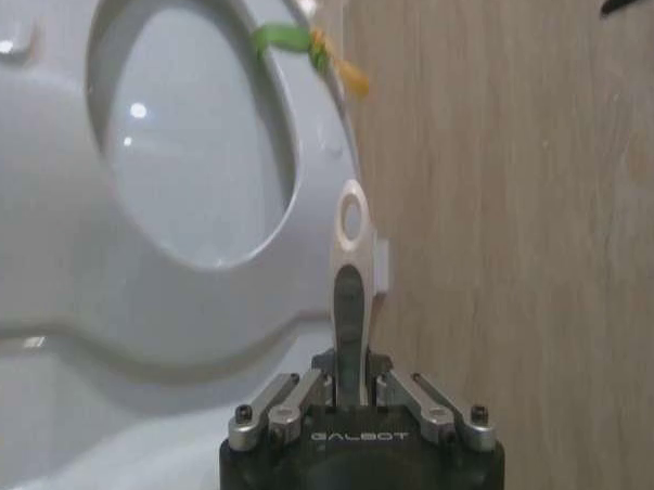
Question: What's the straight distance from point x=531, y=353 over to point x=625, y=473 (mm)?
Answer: 160

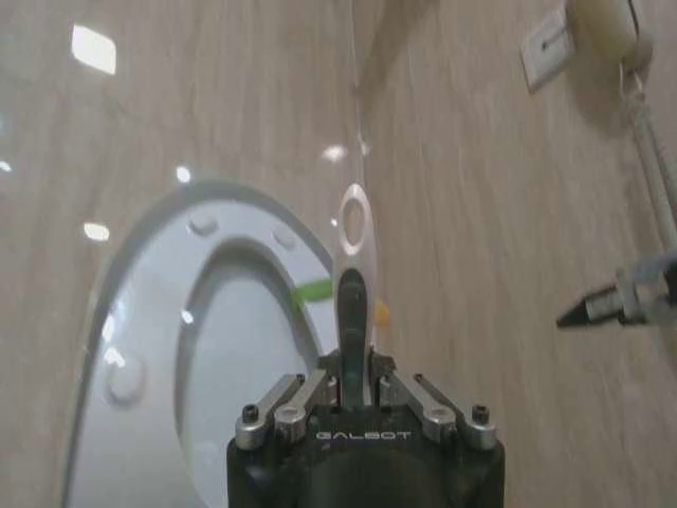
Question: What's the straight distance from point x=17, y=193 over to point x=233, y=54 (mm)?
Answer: 584

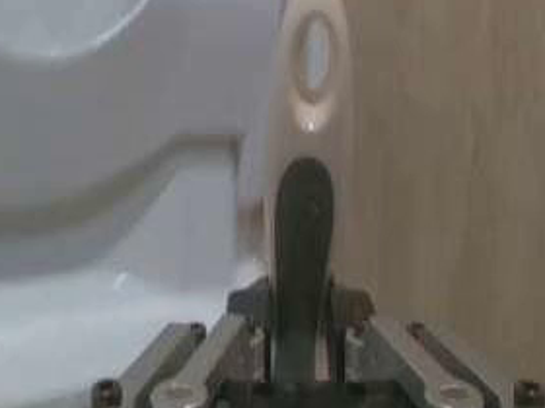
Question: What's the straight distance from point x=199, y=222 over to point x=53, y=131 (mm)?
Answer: 118

